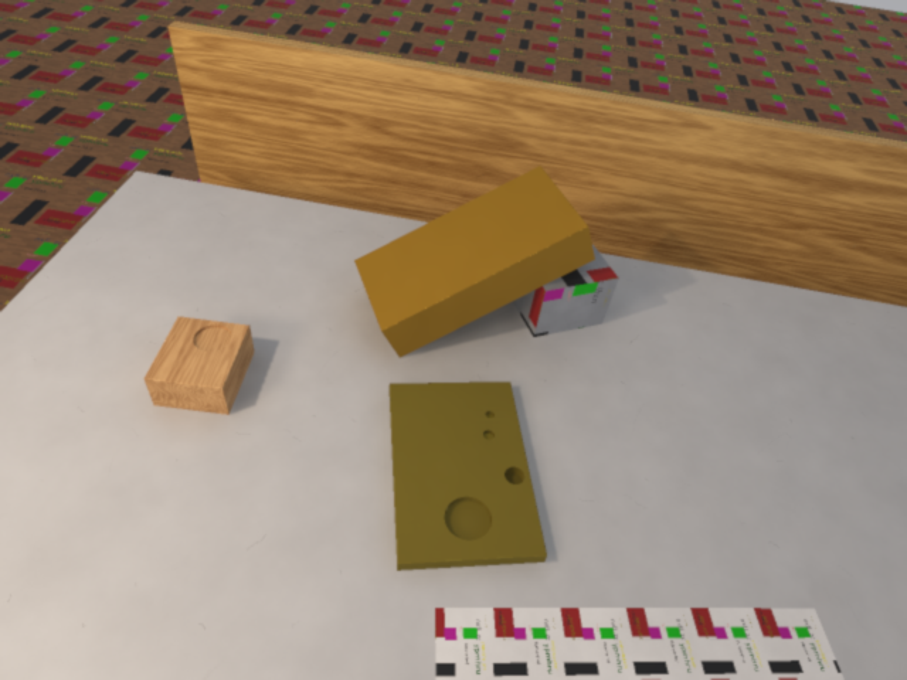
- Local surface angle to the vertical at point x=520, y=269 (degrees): 1
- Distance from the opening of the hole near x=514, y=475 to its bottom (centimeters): 0.9
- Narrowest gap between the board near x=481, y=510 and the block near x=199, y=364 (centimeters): 13.6
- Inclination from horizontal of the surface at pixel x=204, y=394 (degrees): 90
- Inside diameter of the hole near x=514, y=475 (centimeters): 1.7
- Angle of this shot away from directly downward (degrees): 44
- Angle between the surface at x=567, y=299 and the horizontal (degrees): 90
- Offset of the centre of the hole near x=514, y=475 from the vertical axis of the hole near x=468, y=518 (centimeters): 5.8
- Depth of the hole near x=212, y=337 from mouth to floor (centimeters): 0.4
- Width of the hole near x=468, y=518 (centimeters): 3.8
